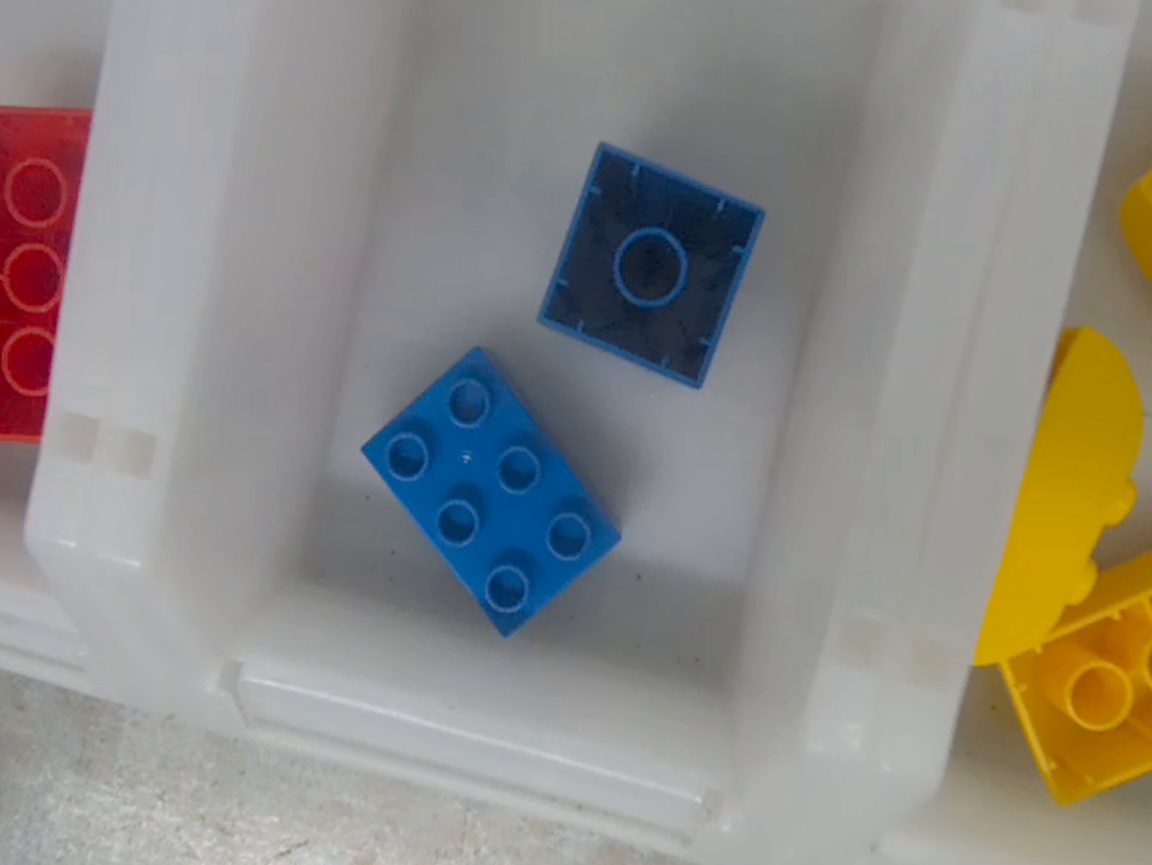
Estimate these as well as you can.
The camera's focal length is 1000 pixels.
A gripper closing on the brighter blue six-stud brick located at [492, 491] needs an opening of about 3.1 cm.
The overall length of the brighter blue six-stud brick located at [492, 491] works out to 4.8 cm.
The 3D distance between the brighter blue six-stud brick located at [492, 491] and the dark blue square brick located at [653, 267] comes to 5.5 cm.
